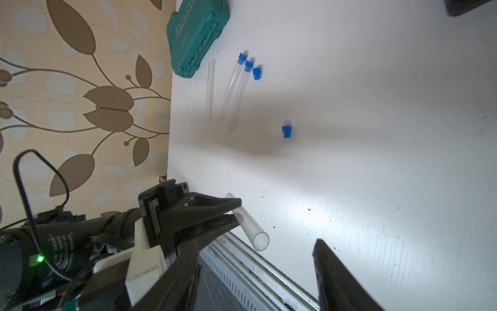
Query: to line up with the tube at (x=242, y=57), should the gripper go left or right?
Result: left
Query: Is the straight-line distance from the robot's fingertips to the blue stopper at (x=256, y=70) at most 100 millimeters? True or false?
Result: false
